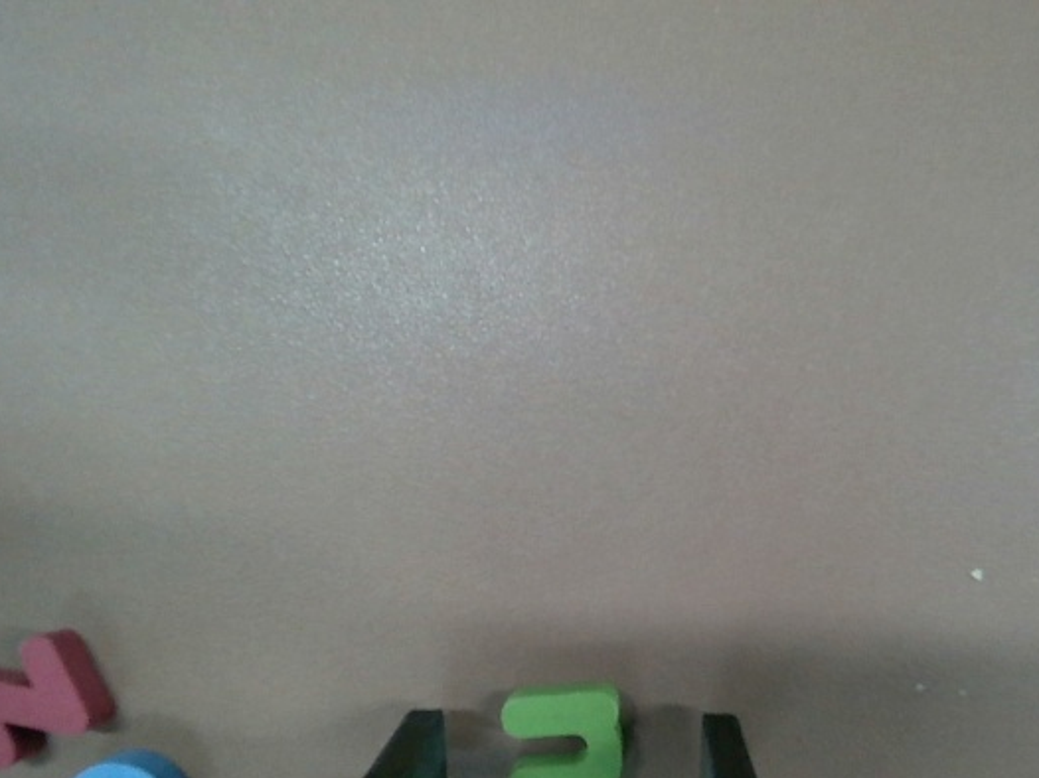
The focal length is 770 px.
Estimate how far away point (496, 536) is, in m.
0.163
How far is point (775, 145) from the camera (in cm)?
16.2
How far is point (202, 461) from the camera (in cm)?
16.3
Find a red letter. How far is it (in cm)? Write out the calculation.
Location: (40, 692)
Edges: (20, 648), (52, 733)
Size in the image = sqrt((52 - 20)**2 + (733 - 648)**2) = 91 px
Physical size ~ 1.9 cm
Depth = focal length * physical size / size in the image = 770 * 1.9 / 91 = 16.1 cm
